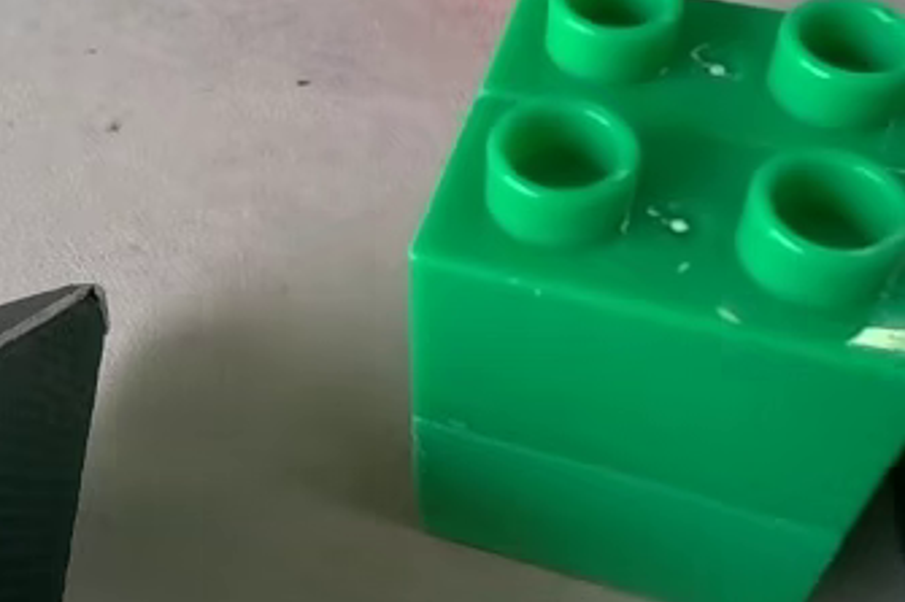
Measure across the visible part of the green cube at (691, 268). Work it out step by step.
Physical size ≈ 4.9 cm
Edge pixels: (597, 581), (769, 12)
Size in the image = √((769 - 597)² + (581 - 12)²) = 594 px
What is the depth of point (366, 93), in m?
0.132
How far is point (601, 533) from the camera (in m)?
0.085
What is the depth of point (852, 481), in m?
0.073
